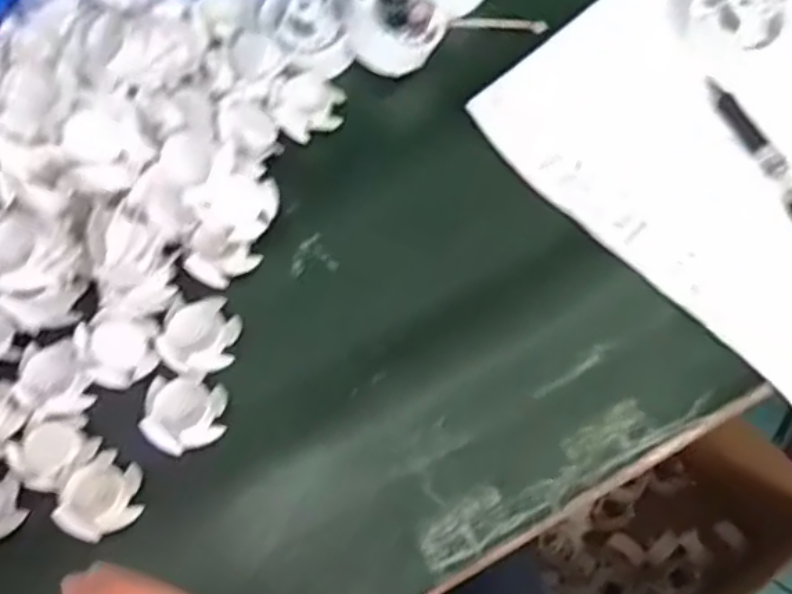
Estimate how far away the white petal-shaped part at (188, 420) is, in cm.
42.4
